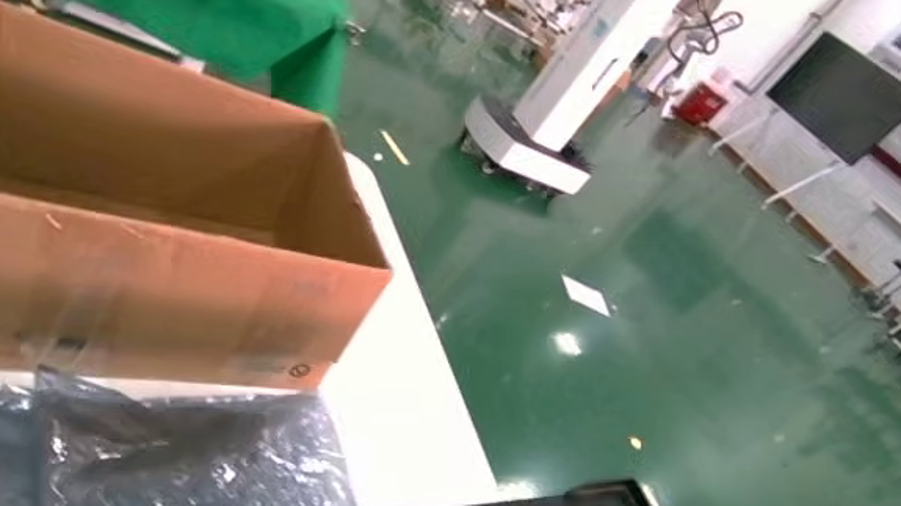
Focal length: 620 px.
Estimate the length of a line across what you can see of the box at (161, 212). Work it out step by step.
Physical size: about 28.3 cm
Opposite edges: (151, 376), (171, 63)
Size in pixels = sqrt((171 - 151)^2 + (376 - 63)^2) = 314 px
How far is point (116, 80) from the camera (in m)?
0.54
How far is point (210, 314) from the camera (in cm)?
48.0
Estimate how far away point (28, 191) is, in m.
0.58
